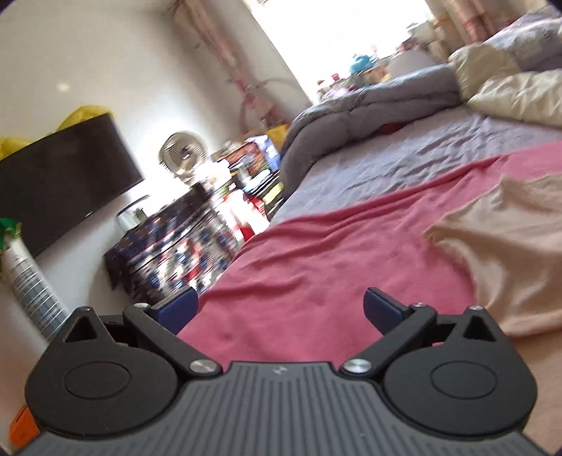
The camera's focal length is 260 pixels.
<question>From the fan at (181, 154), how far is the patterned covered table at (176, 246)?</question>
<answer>Approximately 0.48 m.</answer>
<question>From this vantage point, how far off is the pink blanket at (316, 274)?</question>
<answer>Approximately 0.32 m.</answer>
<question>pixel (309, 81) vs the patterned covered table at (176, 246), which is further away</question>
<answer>Pixel (309, 81).</answer>
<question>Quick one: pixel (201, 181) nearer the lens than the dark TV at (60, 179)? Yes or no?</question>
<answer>No.</answer>
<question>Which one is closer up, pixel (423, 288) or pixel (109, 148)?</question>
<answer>Pixel (423, 288).</answer>
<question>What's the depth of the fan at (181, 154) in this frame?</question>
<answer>Approximately 1.27 m.</answer>
